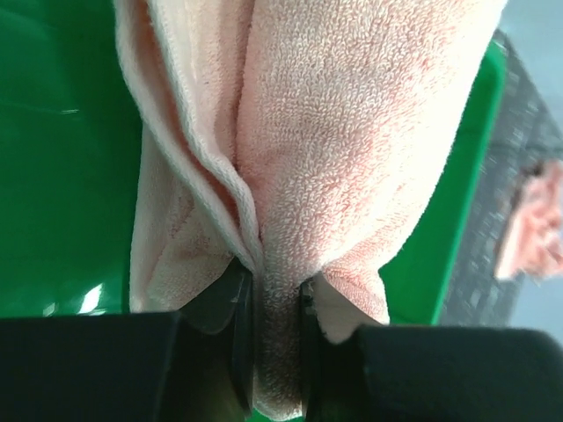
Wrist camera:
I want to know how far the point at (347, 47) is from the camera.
9.0 cm, roughly.

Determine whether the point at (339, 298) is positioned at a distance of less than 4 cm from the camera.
No.

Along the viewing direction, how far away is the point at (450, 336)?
It's 3.3 cm away.

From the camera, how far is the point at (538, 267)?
It's roughly 76.1 cm from the lens.

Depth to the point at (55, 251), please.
About 12.8 cm.

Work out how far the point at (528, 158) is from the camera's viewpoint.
Approximately 58.7 cm.

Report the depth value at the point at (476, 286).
Roughly 55.8 cm from the viewpoint.

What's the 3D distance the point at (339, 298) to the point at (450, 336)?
That's roughly 5.8 cm.

